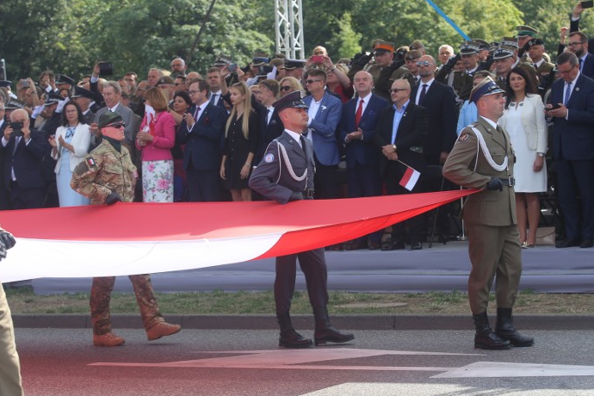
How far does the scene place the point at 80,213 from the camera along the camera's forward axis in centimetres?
978

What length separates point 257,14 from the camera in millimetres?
53485

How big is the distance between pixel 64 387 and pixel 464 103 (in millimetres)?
6443

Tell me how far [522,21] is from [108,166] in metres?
72.1

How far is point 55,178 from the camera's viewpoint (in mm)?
14316

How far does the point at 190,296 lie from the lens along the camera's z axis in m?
12.5

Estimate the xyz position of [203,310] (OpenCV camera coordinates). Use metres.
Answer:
(-1.00, 1.20, 11.47)

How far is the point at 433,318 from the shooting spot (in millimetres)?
10262

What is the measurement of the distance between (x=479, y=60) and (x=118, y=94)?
4636 mm

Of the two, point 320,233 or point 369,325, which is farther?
point 369,325

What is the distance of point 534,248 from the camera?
11.8m

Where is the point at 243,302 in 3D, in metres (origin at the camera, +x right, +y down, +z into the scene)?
(-0.59, 1.15, 11.83)

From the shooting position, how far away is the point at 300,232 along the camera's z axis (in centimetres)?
863

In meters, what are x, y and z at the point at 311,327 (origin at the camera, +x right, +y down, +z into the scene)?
(0.14, 1.30, 10.74)

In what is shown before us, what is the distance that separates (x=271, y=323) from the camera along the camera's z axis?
426 inches

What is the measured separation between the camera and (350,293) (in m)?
12.0

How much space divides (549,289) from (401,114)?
266cm

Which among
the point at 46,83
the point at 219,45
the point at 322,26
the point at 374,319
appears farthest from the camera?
the point at 322,26

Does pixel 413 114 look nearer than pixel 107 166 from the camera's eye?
No

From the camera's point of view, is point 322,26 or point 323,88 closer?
point 323,88

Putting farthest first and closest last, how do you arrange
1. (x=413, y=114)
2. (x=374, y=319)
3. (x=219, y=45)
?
1. (x=219, y=45)
2. (x=413, y=114)
3. (x=374, y=319)

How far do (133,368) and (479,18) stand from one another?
65532 millimetres

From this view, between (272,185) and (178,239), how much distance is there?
980 millimetres
